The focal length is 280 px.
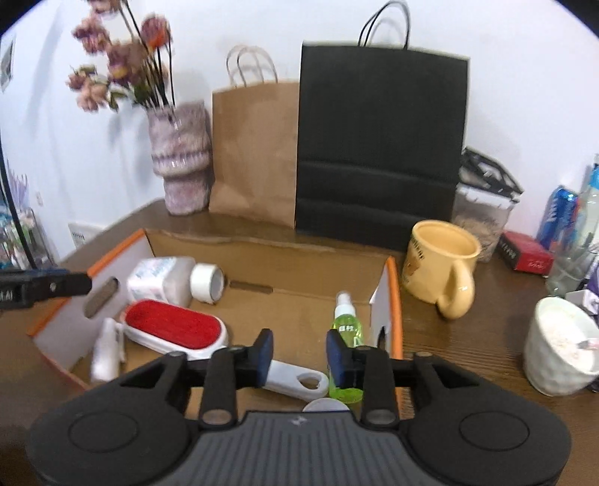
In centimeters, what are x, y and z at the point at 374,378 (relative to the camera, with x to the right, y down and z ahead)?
(2.2, 3.2, 7.6)

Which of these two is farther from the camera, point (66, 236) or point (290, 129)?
point (66, 236)

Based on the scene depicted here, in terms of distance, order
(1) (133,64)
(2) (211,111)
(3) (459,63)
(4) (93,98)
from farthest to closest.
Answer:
1. (2) (211,111)
2. (4) (93,98)
3. (1) (133,64)
4. (3) (459,63)

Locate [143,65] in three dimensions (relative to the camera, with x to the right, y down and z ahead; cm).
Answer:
(-28.3, -37.0, 34.0)

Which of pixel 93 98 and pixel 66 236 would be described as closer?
pixel 93 98

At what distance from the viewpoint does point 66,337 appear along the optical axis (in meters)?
0.22

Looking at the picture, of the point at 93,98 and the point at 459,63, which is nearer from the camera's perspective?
the point at 459,63

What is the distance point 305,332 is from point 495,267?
14.05 inches

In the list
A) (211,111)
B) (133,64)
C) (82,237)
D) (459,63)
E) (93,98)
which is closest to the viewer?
(459,63)

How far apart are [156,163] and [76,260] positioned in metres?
0.26

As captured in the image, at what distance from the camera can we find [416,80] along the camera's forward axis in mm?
295

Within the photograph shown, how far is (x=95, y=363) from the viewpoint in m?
0.21

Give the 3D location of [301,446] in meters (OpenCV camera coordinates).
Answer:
(0.000, 0.035, 0.047)

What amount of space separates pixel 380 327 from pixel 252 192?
0.37 meters

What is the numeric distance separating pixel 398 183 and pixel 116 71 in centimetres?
51.8

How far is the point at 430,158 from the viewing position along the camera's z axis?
1.136ft

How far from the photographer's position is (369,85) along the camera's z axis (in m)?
0.32

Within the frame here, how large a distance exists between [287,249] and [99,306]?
0.789 ft

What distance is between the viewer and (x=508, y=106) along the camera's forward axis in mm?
328

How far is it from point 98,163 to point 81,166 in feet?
0.44

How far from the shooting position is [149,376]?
0.07m

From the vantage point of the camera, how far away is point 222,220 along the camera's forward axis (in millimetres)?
528

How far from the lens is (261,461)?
0.04m
